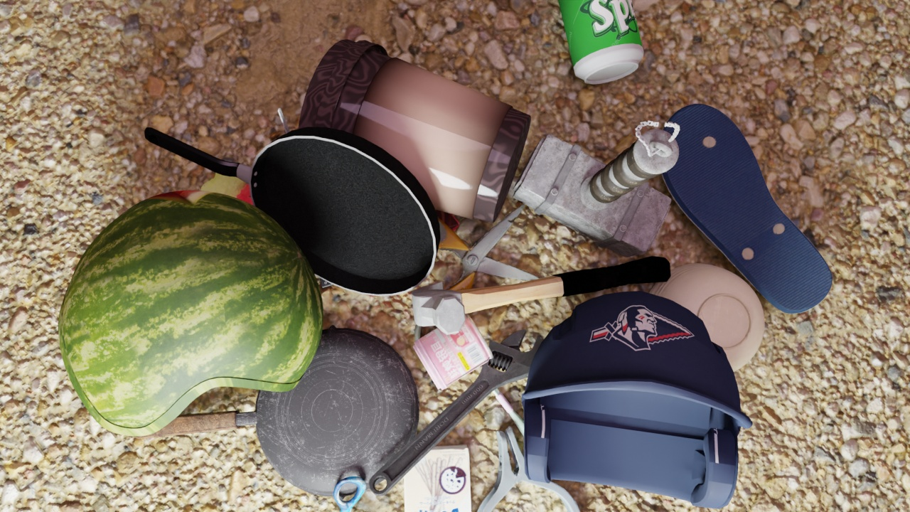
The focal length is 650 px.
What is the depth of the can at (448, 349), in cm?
78.3
